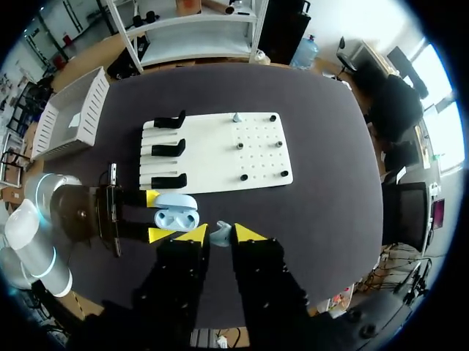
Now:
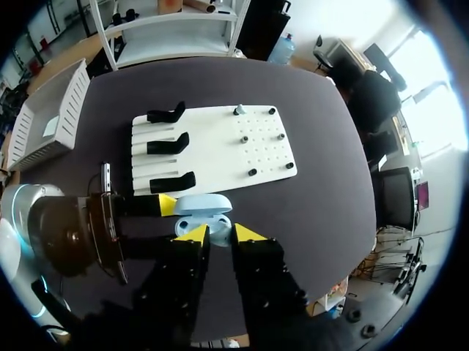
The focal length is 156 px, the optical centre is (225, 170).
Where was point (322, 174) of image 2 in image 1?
[323, 184]
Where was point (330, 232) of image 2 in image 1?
[324, 245]
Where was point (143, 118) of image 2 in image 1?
[151, 123]
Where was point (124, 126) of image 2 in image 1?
[138, 129]
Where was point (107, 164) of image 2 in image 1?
[113, 164]
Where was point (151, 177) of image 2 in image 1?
[154, 175]
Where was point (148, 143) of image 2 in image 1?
[153, 146]
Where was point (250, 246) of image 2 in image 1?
on the gripper
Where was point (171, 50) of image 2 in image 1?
[194, 50]
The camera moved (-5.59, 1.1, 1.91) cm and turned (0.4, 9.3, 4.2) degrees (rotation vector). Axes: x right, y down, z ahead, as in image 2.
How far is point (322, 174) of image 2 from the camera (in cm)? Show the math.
Same point in image 1: (323, 184)
Lens distortion: too large to triangulate
Estimated depth ≈ 30.8 cm
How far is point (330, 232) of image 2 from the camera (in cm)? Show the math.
Same point in image 1: (324, 245)
Lens distortion: too large to triangulate
Estimated depth ≈ 27.9 cm
